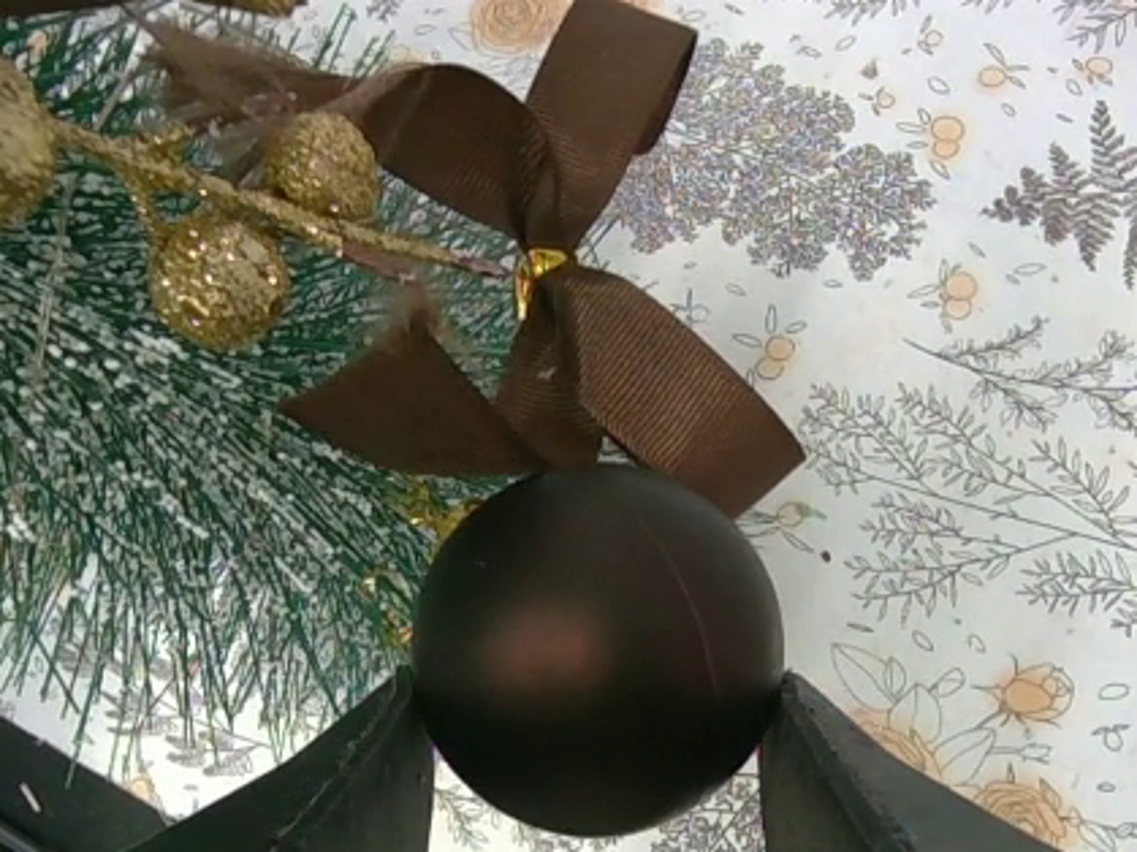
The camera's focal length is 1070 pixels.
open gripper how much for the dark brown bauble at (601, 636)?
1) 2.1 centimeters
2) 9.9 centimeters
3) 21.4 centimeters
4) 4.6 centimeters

4)

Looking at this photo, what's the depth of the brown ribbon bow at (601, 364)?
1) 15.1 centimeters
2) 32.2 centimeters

1)

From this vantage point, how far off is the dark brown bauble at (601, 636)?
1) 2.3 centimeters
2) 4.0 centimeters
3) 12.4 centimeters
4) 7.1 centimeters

3)

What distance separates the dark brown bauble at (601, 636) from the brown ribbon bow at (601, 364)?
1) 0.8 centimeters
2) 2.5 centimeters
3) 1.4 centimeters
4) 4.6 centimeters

4)

